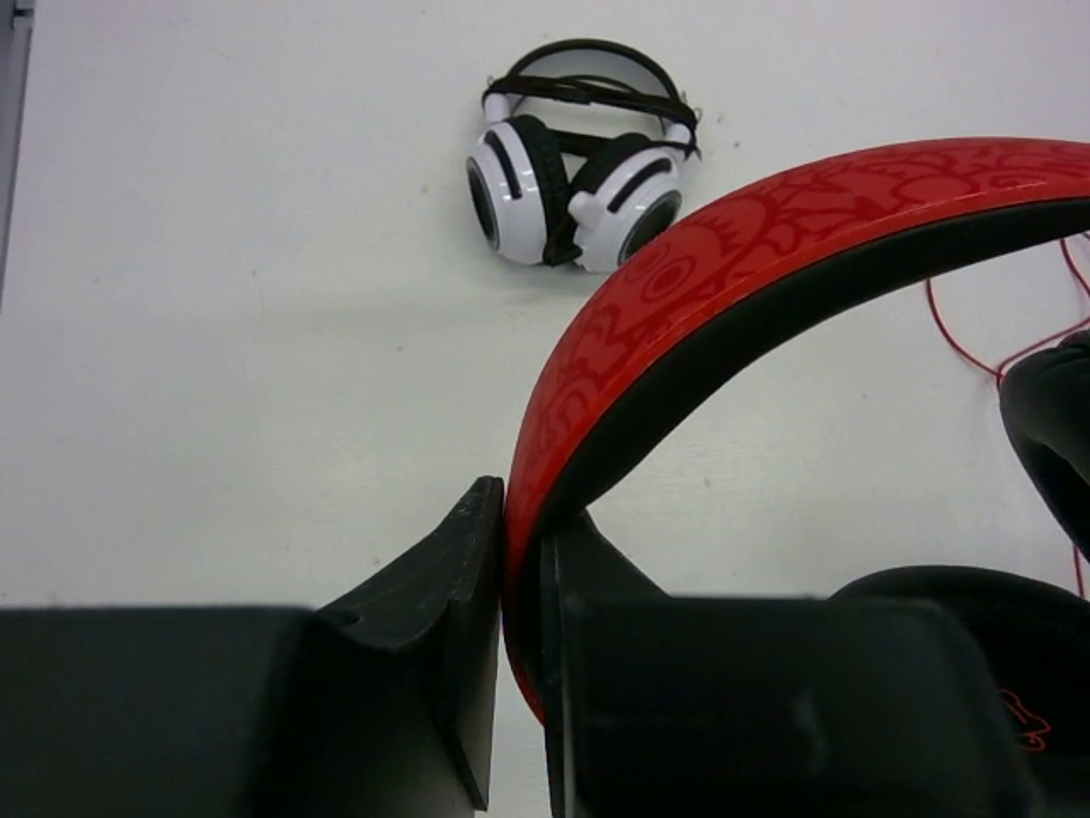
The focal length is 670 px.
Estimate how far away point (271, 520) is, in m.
0.455
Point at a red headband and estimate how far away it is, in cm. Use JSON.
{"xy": [917, 212], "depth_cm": 8.7}
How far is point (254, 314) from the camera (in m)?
0.487
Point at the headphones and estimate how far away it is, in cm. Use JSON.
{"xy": [535, 217], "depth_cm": 43.3}
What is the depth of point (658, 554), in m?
0.470
